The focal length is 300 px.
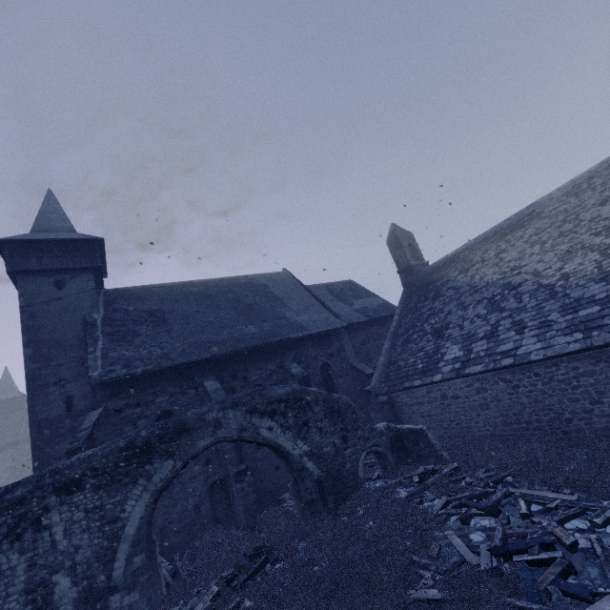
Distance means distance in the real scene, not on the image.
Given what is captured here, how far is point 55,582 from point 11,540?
144 centimetres

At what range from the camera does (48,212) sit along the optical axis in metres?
17.6

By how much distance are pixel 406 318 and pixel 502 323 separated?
262 inches

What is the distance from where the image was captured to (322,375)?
1784cm

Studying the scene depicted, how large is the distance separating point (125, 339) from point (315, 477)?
10746mm

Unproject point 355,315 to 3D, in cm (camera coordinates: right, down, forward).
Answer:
(345, 76, 2103)

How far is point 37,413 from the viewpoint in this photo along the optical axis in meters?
13.1

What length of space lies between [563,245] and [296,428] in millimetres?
12305

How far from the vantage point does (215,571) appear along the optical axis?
8812 mm

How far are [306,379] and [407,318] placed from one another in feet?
24.0

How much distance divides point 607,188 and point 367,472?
14.9 m

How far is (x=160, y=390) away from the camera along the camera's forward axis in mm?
13375

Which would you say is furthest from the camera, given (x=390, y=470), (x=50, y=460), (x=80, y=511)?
(x=50, y=460)

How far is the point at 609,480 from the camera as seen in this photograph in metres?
6.75

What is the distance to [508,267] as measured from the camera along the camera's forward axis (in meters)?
13.6

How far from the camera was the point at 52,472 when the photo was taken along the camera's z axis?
8.05 metres

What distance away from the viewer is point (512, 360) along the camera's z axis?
10648mm

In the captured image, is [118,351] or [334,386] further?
[334,386]

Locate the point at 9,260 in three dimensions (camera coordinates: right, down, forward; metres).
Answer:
(-14.14, -2.12, 14.57)

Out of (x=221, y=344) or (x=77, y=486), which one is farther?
(x=221, y=344)

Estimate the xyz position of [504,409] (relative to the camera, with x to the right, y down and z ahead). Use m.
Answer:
(7.33, 3.83, 11.20)

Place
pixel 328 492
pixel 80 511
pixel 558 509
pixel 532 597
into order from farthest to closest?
pixel 328 492, pixel 80 511, pixel 558 509, pixel 532 597

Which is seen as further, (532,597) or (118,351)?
(118,351)
